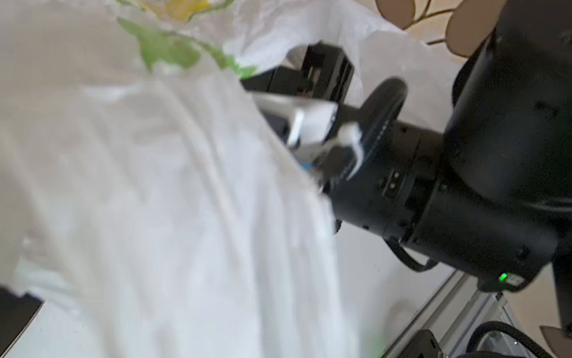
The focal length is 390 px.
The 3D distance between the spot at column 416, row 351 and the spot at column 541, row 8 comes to 464 mm.
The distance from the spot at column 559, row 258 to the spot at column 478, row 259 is 36 mm.
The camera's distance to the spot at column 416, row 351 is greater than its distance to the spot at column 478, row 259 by 333 mm.
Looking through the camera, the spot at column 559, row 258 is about 206 mm away.
